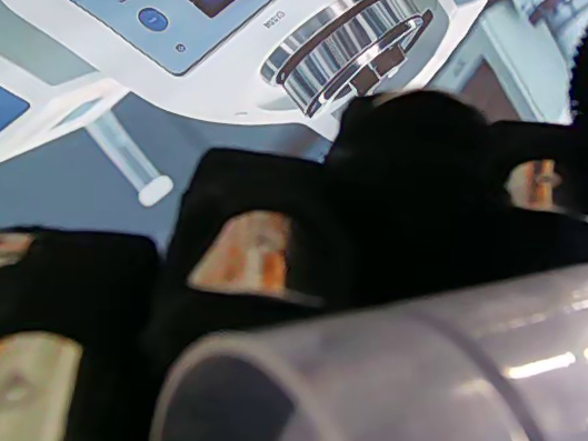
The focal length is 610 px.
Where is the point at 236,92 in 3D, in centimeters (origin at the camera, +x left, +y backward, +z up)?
(6.4, -68.3, 14.6)

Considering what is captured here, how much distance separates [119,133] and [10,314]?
1.795 feet

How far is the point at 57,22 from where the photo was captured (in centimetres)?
56.8

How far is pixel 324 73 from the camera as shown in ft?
2.49

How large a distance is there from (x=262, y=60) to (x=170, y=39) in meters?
0.12

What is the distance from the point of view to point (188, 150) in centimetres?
64.3

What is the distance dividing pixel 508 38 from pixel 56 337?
3.607 feet

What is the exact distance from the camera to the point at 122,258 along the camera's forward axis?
8.7 centimetres

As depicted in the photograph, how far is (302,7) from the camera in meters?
0.75

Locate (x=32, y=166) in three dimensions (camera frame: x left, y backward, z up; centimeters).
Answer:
(23.0, -55.3, 5.0)

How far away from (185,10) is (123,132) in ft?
0.52

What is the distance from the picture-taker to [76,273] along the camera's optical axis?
0.273ft

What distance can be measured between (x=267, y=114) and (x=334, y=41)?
15.5 centimetres

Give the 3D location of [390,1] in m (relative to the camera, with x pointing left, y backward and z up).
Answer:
(-0.142, -0.851, 0.320)

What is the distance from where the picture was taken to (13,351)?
0.08 metres

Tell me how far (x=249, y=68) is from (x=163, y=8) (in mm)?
116

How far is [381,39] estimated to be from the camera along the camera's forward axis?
32.60 inches

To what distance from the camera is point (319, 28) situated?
76.2 cm
